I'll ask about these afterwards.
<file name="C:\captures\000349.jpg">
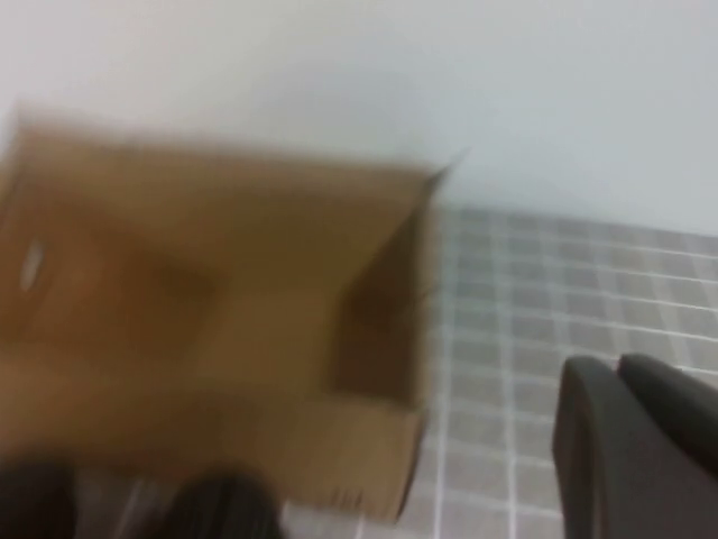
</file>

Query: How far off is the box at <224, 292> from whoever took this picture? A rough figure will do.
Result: 560mm.
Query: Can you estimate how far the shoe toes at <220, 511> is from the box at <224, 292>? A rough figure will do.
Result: 207mm.
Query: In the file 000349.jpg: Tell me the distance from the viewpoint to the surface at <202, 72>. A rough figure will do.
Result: 599mm.
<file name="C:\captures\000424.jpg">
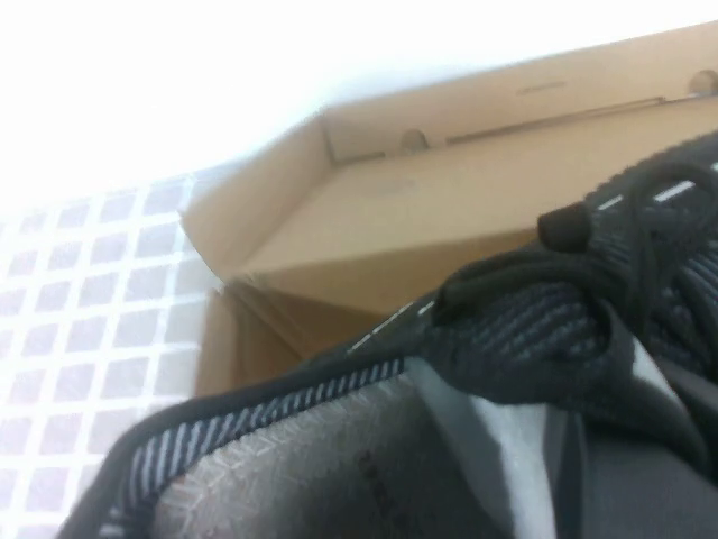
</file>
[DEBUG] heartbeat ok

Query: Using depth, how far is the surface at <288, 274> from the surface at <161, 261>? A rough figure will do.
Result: 253mm.
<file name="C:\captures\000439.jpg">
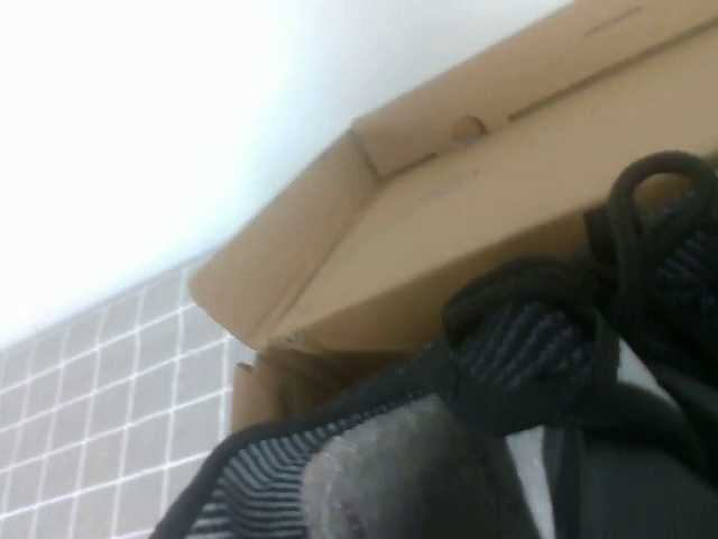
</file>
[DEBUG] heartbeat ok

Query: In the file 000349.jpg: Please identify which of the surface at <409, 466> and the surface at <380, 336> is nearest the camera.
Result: The surface at <409, 466>.
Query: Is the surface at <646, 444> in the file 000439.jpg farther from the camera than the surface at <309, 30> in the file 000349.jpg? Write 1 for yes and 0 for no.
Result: 0
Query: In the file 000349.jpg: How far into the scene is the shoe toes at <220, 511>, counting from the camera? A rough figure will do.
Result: 397mm.
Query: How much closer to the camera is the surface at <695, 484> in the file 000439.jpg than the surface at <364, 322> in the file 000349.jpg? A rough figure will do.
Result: 466mm.
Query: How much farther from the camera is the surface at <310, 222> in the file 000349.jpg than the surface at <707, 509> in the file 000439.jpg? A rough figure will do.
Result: 456mm.
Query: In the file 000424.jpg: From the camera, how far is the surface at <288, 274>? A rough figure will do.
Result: 344mm.
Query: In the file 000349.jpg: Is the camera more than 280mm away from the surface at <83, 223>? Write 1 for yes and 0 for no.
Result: 1
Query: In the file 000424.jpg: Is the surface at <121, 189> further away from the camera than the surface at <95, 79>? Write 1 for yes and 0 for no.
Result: 1
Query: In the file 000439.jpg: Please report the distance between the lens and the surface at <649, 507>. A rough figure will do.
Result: 70mm.
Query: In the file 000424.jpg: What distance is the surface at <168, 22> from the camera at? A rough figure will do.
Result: 465mm.
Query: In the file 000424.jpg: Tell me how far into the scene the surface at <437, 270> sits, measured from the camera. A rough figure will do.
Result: 318mm.
